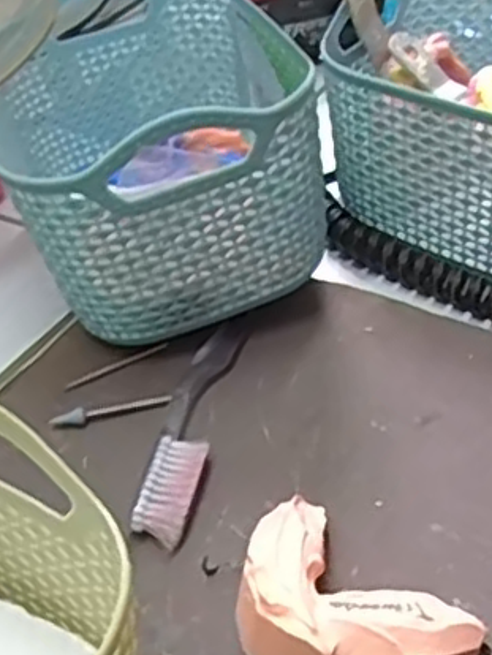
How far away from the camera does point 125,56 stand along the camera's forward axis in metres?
0.431

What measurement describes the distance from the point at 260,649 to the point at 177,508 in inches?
2.57

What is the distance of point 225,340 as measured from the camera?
0.346 m

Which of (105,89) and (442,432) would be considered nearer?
(442,432)

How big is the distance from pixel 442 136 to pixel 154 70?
167mm

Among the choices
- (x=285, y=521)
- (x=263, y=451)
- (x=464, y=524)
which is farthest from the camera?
(x=263, y=451)

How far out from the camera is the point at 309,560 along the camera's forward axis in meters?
0.246

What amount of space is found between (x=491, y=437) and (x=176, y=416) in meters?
0.110

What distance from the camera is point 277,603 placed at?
0.229 metres

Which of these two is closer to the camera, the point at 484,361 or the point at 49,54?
the point at 484,361

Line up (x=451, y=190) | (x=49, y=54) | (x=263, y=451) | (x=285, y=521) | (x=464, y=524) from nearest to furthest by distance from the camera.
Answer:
(x=285, y=521) < (x=464, y=524) < (x=263, y=451) < (x=451, y=190) < (x=49, y=54)

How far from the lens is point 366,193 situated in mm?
382

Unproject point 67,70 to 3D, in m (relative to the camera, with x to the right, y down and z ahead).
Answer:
(-0.085, -0.122, 0.425)

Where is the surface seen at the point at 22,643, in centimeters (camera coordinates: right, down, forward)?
(-5.5, 7.8, 22.7)

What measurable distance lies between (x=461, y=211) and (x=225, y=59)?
0.484 ft

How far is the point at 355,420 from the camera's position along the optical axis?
31.8 cm

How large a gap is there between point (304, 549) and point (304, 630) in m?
0.029

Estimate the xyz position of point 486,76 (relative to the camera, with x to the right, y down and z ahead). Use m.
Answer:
(0.097, -0.101, 0.355)

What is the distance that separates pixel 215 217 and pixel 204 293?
0.032 metres

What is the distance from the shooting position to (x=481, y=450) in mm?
304

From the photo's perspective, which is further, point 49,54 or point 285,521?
point 49,54

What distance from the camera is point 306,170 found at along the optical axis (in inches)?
12.45

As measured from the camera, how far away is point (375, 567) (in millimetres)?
272
